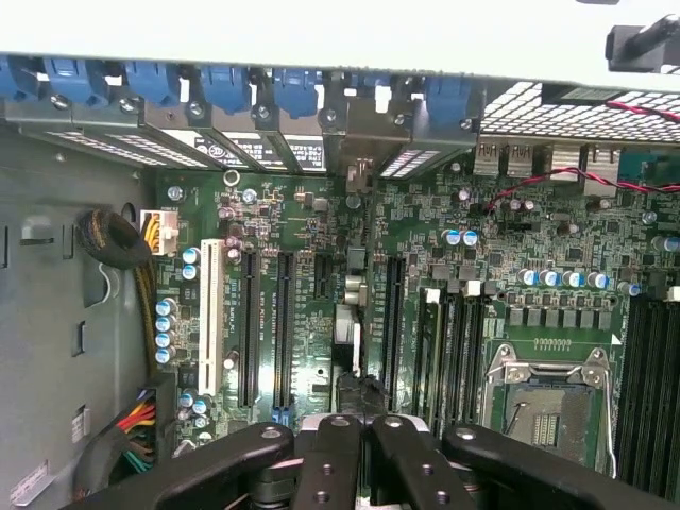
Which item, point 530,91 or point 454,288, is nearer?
point 530,91

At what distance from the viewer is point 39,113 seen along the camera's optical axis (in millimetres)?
124

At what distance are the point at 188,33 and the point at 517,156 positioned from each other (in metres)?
0.18

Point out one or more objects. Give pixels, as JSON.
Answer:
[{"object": "card", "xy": [353, 320]}]

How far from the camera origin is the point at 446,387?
24.4 centimetres

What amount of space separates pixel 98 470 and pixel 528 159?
254mm

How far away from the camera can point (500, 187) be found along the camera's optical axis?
0.771ft

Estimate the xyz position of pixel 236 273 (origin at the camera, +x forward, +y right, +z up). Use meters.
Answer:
(0.237, -0.058, -0.008)

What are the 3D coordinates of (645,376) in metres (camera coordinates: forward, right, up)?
(0.245, 0.182, -0.069)

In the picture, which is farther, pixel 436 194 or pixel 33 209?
pixel 436 194

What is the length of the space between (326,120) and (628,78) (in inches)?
2.98

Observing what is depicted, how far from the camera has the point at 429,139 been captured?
12.7 centimetres

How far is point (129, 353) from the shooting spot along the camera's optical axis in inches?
8.81

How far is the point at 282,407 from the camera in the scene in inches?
9.56

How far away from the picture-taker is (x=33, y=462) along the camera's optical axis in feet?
0.51

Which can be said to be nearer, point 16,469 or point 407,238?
point 16,469

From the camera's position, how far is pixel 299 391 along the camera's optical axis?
24.3 cm

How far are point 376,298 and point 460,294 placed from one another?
0.155 feet
